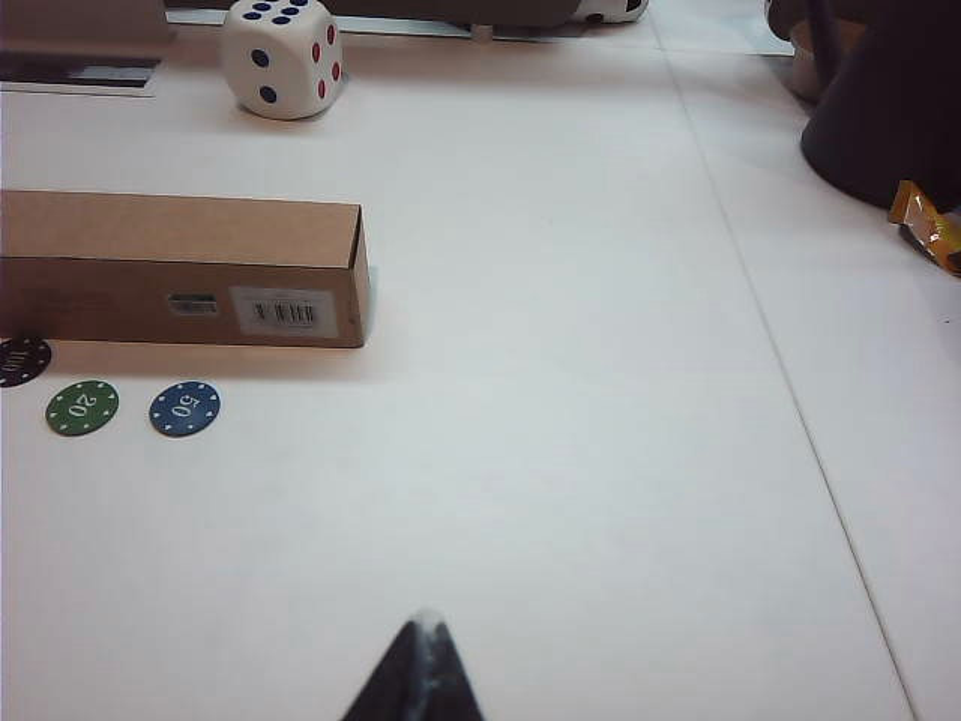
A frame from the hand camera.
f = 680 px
Relative to where the hand is now, is the box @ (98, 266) left or right? Tell me briefly.
The box? left.
fingertips to the chip @ (185, 409), forward component along the gripper's axis only? [m] Tell me briefly.
Approx. 0.259 m.
You're trying to reach the chip @ (185, 409). Move left or right? Answer in a sentence.
The answer is left.
Going 0.4 m along the direction the fingers point: short of the box still? Answer yes or no.
no
